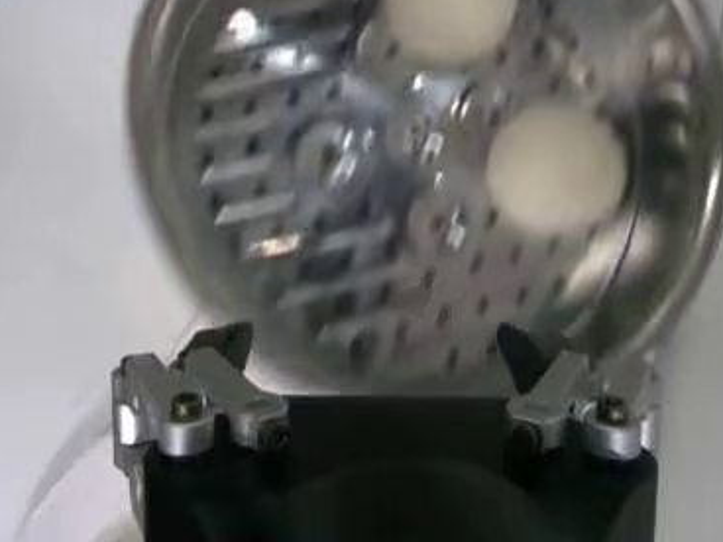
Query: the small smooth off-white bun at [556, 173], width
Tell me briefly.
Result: The true width of the small smooth off-white bun at [556, 173] is 7.1 cm.
